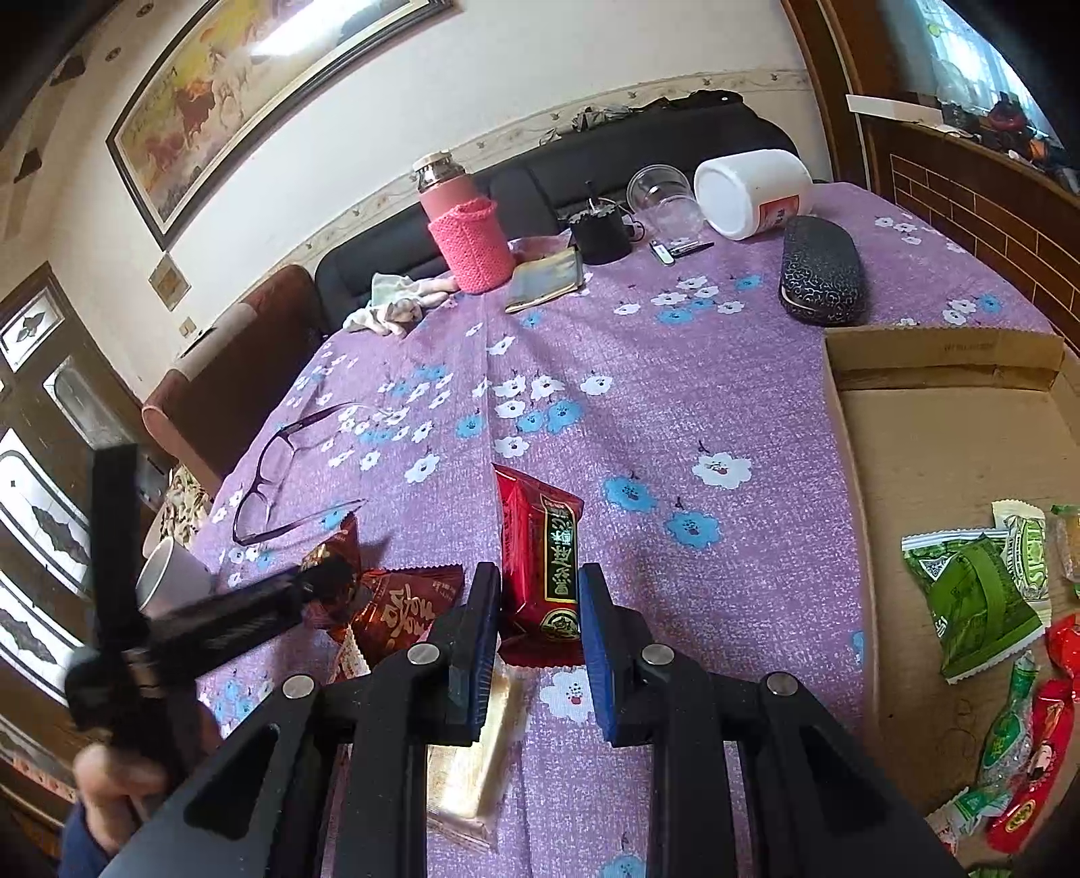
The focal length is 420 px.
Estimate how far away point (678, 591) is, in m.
0.151
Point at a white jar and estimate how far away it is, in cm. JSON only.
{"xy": [750, 190], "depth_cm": 27.0}
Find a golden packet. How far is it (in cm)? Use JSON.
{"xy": [473, 764], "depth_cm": 12.9}
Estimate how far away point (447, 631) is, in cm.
8.9
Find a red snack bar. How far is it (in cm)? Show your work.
Location: (541, 534)
Edge pixels: (502, 566), (576, 564)
Size in pixels = √((576 − 502)² + (566 − 564)²) = 74 px
True size ≈ 2.2 cm
Depth = focal length × true size / size in pixels = 420 × 2.2 / 74 = 12.5 cm
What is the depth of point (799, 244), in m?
0.224
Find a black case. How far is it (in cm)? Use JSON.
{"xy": [821, 271], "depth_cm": 20.2}
